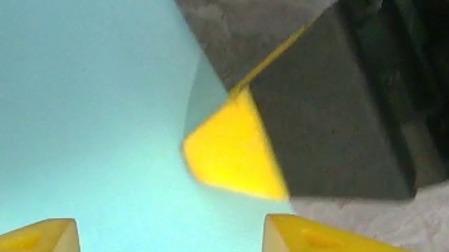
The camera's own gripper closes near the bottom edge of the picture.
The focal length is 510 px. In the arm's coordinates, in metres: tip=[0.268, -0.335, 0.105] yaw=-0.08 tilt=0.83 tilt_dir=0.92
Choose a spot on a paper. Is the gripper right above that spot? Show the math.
Paper: pixel (34, 48)
Going straight down, the gripper lands at: (32, 211)
Gap right in the picture ≈ -0.002 m
Gap up in the picture ≈ 0.054 m
Picture right, in the arm's axes = (cos(yaw), sin(yaw)) = (cos(-0.08), sin(-0.08)) = (0.997, -0.080)
Picture up, in the arm's axes = (-sin(yaw), cos(yaw)) = (0.080, 0.997)
Move = gap right × picture right + gap up × picture up = -0.002 × (0.997, -0.080) + 0.054 × (0.080, 0.997) = (0.002, 0.054) m
Target = tip + move = (0.268, -0.335) + (0.002, 0.054) = (0.270, -0.281) m
Length of the move = √(0.002² + 0.054²) = 0.054 m
Lined up (within 0.02 m)? 0.054 ≥ 0.02, so no
